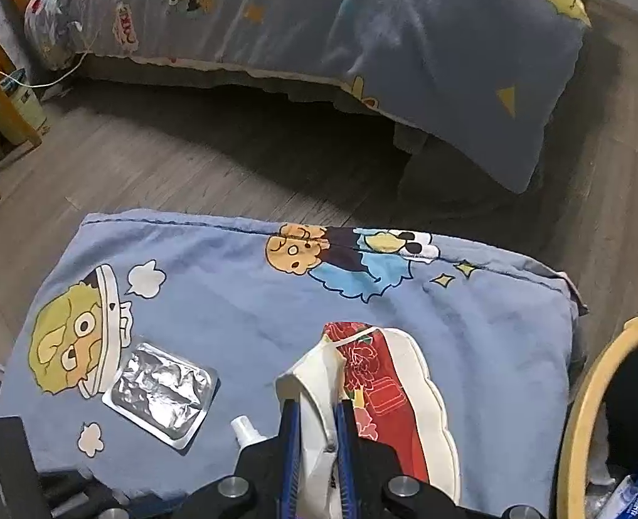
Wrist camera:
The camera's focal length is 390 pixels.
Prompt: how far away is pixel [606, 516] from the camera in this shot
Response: Somewhere near 256 mm.

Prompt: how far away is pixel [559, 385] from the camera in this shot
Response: Somewhere near 226 mm.

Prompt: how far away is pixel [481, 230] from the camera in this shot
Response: Somewhere near 607 mm.

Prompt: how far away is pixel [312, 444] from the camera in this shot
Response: Somewhere near 105 mm.

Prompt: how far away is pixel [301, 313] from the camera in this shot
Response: Somewhere near 299 mm.

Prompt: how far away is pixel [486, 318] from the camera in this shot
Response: Somewhere near 262 mm.

